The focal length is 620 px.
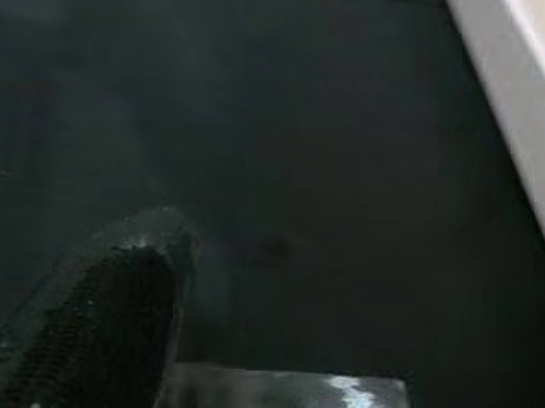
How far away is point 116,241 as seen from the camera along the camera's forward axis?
0.086m

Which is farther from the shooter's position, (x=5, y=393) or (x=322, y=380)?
(x=322, y=380)

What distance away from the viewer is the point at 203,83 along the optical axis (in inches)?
8.82

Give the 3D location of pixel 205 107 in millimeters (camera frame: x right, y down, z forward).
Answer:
(-23, -34, 215)

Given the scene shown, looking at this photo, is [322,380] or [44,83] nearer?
[322,380]

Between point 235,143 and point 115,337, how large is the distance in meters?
0.137

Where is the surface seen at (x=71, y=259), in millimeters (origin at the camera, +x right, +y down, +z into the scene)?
(-25, 7, 82)

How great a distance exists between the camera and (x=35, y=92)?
0.662 ft

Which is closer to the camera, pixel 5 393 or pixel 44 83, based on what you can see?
pixel 5 393

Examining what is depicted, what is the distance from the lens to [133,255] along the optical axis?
0.273 feet

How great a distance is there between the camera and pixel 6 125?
0.190 meters

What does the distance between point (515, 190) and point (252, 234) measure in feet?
0.324

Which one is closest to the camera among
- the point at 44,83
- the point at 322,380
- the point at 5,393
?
the point at 5,393

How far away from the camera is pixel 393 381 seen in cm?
15.8

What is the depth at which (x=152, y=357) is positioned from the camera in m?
0.081

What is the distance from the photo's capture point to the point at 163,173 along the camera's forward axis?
191 millimetres

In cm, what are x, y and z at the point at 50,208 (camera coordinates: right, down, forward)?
(-5.9, 0.1, 17.4)

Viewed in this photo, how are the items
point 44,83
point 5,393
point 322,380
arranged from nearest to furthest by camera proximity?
point 5,393
point 322,380
point 44,83

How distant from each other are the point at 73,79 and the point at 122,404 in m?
0.158

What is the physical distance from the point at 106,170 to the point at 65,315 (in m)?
0.117

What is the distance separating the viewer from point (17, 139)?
0.616 ft

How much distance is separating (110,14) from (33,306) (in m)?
0.191

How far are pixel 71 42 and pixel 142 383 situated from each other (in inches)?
6.83
